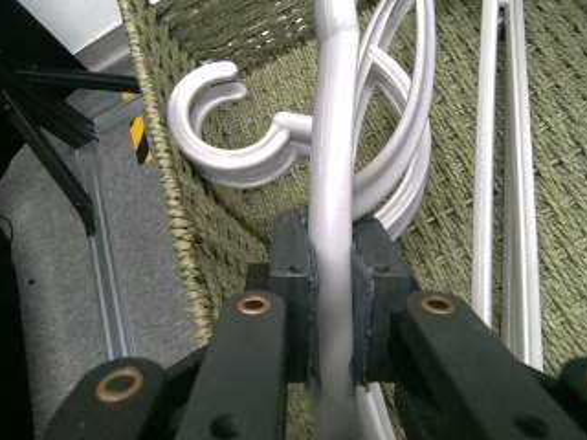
Distance of pixel <109, 103> from the lens (inches)? Reply in plain English. -> Along the camera's viewing axis, pixel <109, 103> is 50.8 inches out.
Looking at this photo, would you say pixel <503, 281> is nearer to the camera than the basket wall at <188, 228>? -> No
Farther one, pixel <351, 286> or pixel <296, 198>? Reply in plain English. -> Of pixel <351, 286> and pixel <296, 198>, the more distant from the viewpoint is pixel <296, 198>.
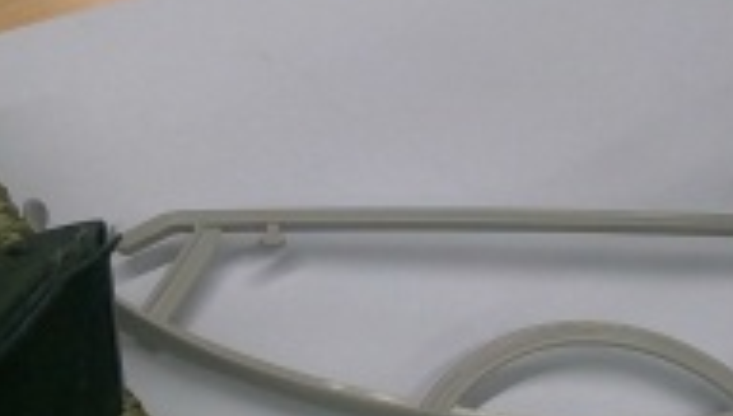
Distance of pixel <303, 150> from the lens (inches)? Reply in plain English. -> Along the camera's viewing axis, pixel <303, 150> is 15.1 inches out.
Looking at this photo, would you say pixel <387, 70> is nearer to the camera than pixel <146, 204>? -> No
Farther one, pixel <559, 280> or pixel <307, 40>? Reply in plain English. -> Of pixel <559, 280> and pixel <307, 40>, the more distant from the viewpoint is pixel <307, 40>.
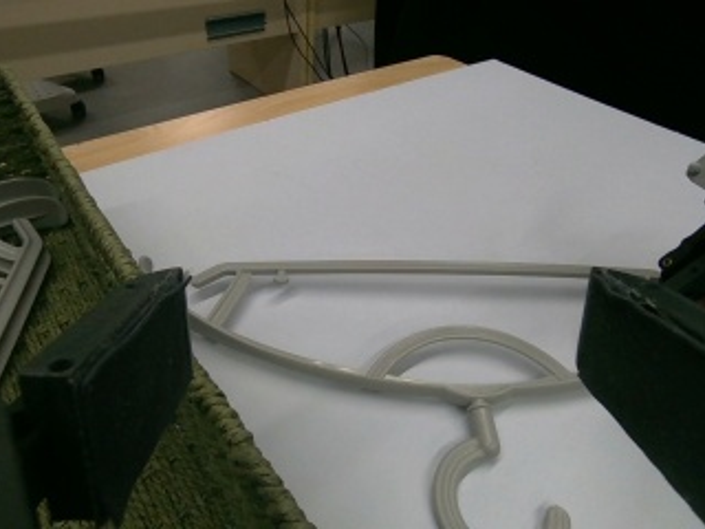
Distance of pixel <450, 397> from the lens (inches)? Reply in plain English. -> Along the camera's viewing axis, pixel <450, 397> is 10.6 inches out.
Looking at this photo, would you say pixel <628, 201> is nearer to the camera than pixel <576, 300>? -> No
Farther one, pixel <527, 474> or pixel <205, 199>? Reply in plain English. -> Of pixel <527, 474> and pixel <205, 199>, the more distant from the viewpoint is pixel <205, 199>.
